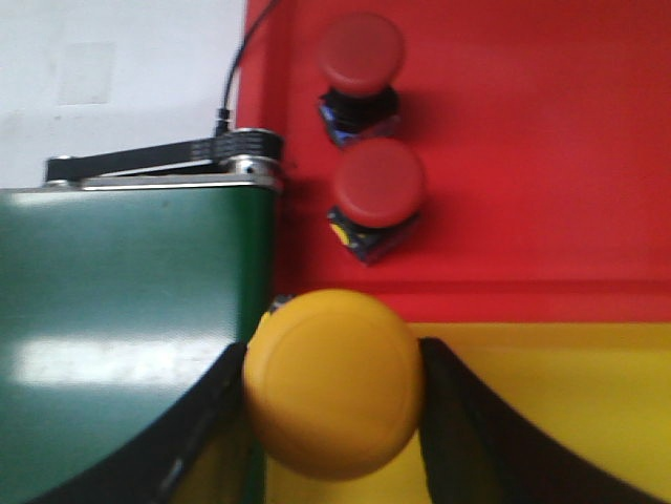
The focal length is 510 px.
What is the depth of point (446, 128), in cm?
29.6
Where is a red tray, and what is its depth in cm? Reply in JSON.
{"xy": [537, 102], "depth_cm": 29.8}
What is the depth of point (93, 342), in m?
0.205
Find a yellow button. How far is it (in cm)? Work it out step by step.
Location: (333, 377)
Opposite edges: (325, 290), (342, 478)
Apparent size = √((342 - 325)² + (478 - 290)²) = 189 px
Physical size ≈ 3.6 cm
Distance from the camera = focal length × physical size / apparent size = 510 × 3.6 / 189 = 9.7 cm
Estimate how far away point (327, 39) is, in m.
0.229
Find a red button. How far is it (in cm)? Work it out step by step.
Location: (362, 51)
Opposite edges: (327, 30), (392, 76)
Apparent size = √((392 - 327)² + (76 - 30)²) = 80 px
Physical size ≈ 3.6 cm
Distance from the camera = focal length × physical size / apparent size = 510 × 3.6 / 80 = 22.9 cm
